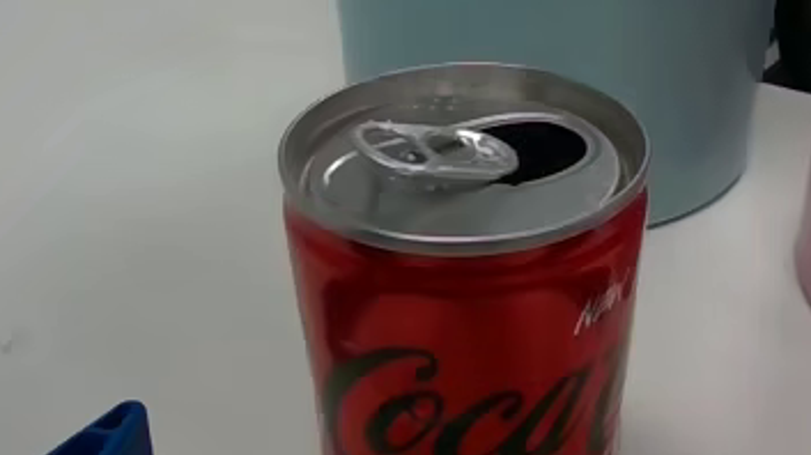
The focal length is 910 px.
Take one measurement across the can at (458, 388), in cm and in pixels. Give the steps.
Actual span ≈ 4.5 cm
Edge pixels: (315, 388), (621, 388)
Span in the image = 621 - 315 = 306 px
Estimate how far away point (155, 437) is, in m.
0.216
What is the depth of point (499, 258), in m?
0.109
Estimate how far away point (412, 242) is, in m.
0.108
